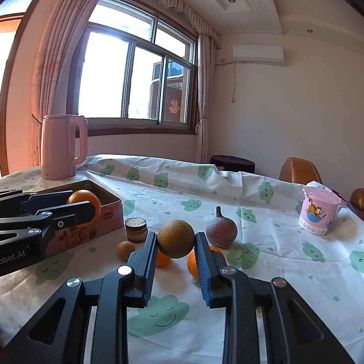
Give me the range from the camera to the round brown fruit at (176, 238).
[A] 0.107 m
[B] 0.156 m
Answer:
[A]
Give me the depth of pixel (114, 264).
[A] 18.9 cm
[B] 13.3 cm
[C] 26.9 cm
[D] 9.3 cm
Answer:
[A]
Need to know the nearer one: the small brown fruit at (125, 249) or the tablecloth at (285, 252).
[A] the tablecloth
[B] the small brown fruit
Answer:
[B]
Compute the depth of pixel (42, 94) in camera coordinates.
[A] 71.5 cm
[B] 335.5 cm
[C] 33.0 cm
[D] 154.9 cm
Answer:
[A]
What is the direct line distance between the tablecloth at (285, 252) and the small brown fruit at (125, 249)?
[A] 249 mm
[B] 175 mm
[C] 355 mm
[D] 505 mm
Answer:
[A]
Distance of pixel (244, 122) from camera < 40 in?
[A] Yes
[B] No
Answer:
[B]
